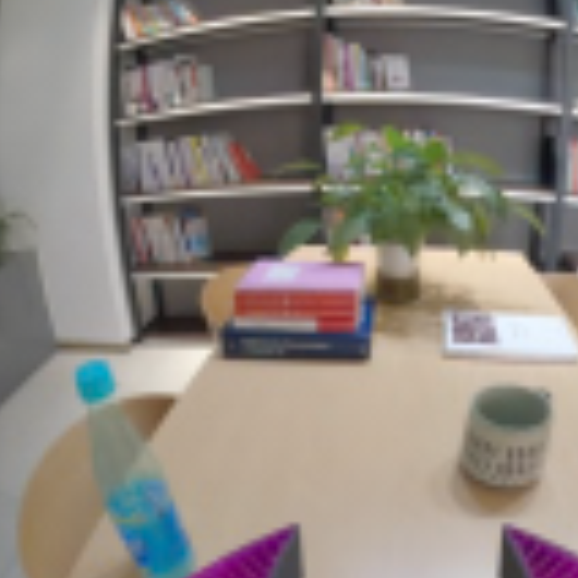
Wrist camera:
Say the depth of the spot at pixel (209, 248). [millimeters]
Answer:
about 2607 millimeters
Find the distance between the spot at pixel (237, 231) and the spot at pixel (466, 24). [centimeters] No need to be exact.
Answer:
about 158 centimeters
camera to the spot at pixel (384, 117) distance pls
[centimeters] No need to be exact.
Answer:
about 220 centimeters
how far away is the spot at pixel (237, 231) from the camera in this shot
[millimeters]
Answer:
about 2581 millimeters
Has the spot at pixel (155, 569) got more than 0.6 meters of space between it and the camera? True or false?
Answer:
false
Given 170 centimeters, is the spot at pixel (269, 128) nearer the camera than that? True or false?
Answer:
false
